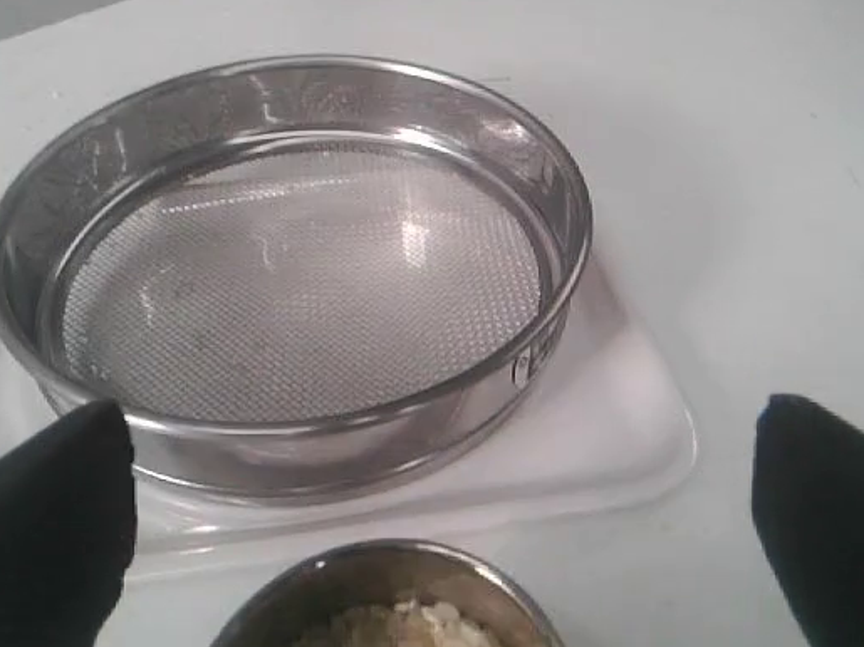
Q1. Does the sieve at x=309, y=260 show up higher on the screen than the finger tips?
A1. yes

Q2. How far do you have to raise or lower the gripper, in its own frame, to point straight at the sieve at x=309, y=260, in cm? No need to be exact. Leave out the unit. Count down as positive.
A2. 6

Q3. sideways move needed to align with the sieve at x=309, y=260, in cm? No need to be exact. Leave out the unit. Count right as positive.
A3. -5

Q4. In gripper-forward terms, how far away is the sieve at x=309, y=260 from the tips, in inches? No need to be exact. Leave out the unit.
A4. 9

